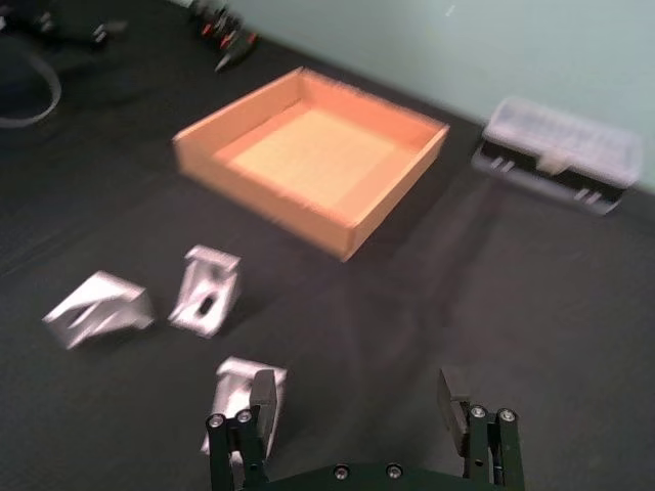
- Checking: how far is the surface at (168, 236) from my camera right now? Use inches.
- Roughly 13.6 inches
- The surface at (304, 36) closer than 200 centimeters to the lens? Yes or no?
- Yes
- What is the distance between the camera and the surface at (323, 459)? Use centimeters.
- Roughly 24.1 centimeters
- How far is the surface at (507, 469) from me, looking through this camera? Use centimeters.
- Roughly 11.9 centimeters
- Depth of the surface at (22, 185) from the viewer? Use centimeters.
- Roughly 36.7 centimeters
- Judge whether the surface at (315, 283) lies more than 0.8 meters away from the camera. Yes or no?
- No
